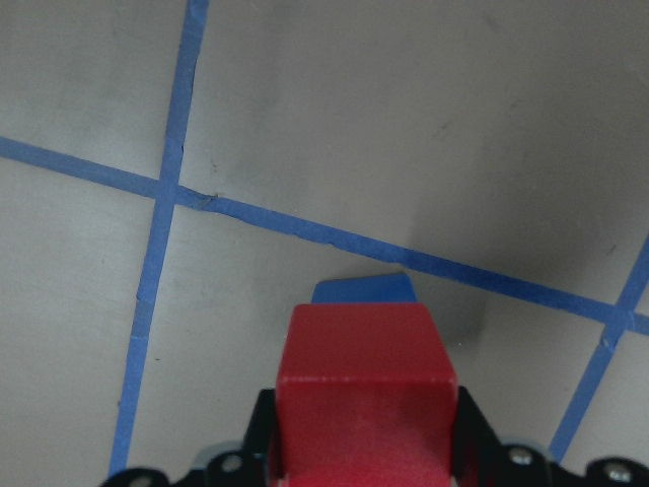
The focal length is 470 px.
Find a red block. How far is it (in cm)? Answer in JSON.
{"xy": [364, 390], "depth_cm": 13.1}
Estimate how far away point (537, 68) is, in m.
0.210
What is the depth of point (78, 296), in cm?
25.6
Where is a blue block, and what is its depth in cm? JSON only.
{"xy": [362, 292], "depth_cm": 22.2}
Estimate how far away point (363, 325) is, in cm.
15.9
